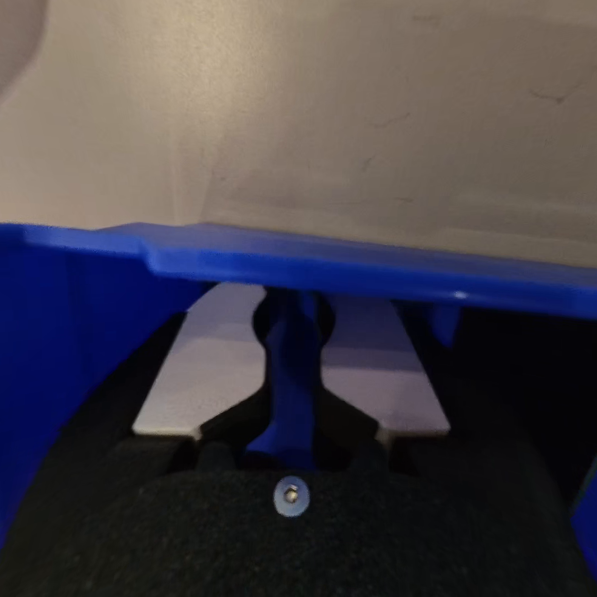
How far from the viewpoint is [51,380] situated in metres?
0.069

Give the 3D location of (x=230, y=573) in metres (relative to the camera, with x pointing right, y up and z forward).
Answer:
(-0.009, -0.037, 0.043)

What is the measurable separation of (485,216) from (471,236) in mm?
11

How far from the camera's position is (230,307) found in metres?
0.097

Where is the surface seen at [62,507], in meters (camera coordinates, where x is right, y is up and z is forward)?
(-0.039, -0.035, 0.052)

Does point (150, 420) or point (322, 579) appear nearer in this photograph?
point (322, 579)

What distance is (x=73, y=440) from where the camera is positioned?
0.062 metres

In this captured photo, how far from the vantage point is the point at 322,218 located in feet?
0.458

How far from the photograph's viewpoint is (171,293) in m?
0.118

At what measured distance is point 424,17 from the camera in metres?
0.111

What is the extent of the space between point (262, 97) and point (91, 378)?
119mm

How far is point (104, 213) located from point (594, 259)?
234 millimetres

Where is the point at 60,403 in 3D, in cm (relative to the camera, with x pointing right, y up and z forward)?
(-5.6, -2.4, 7.3)

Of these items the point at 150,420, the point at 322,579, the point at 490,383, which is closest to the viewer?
the point at 322,579

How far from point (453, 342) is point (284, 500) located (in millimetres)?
133

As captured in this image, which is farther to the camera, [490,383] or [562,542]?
[490,383]

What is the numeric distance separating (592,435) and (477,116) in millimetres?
120

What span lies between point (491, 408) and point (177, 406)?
69 millimetres

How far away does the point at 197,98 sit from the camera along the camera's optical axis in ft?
0.398

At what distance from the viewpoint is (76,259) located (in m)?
0.069

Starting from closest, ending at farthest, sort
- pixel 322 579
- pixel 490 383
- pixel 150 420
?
1. pixel 322 579
2. pixel 150 420
3. pixel 490 383

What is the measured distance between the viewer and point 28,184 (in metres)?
0.133

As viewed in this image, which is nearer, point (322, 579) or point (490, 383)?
point (322, 579)
